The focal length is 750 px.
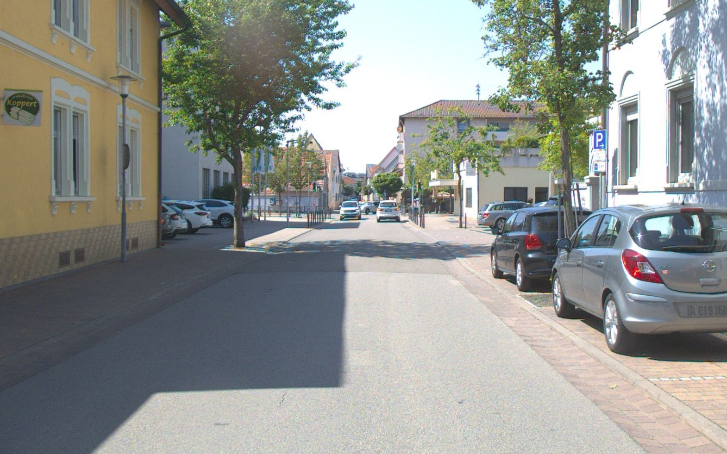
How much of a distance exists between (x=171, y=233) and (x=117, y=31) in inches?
344

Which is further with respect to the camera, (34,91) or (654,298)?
(34,91)

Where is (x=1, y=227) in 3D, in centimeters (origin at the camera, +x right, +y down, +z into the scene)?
(-623, 0, 1320)

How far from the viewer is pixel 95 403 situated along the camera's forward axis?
6894 millimetres

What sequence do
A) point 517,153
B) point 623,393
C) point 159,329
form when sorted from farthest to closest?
point 517,153 → point 159,329 → point 623,393

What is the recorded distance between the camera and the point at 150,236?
75.7 feet

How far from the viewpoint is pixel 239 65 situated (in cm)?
2376

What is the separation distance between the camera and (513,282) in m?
14.4

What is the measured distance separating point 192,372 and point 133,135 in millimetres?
15465

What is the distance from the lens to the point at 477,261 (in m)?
19.4

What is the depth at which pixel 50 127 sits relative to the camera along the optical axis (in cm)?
1545

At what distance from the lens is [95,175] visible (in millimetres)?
18200

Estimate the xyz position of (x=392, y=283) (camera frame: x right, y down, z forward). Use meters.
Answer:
(0.58, 1.07, 14.84)

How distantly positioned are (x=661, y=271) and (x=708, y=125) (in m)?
6.25

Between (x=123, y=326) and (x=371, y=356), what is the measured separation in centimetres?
464

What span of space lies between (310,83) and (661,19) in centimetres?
1438

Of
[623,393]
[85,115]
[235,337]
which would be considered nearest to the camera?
[623,393]

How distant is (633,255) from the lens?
7.53 m

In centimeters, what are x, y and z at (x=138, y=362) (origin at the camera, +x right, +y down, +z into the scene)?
(-250, 144, 850)

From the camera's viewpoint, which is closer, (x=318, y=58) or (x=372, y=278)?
(x=372, y=278)

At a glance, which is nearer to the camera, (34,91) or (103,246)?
(34,91)

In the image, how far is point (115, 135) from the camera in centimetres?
1979

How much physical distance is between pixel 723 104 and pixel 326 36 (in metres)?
14.6
